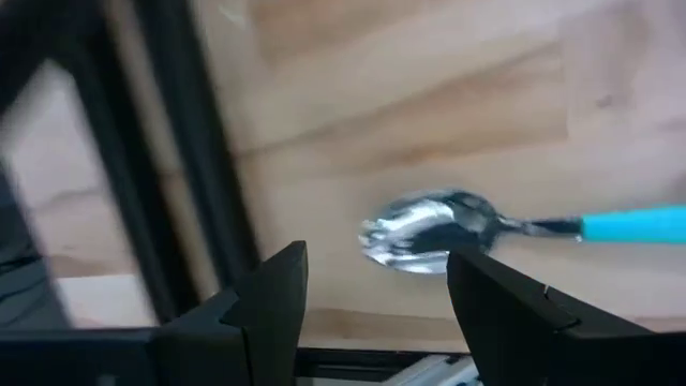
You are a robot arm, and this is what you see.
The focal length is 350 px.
(1) In the camera image, does the teal handle fail to be on the gripper's left?
Solution: yes
(2) Assuming x increases rightward, does the teal handle have a larger x-coordinate than the image's centre pixel?
Solution: yes
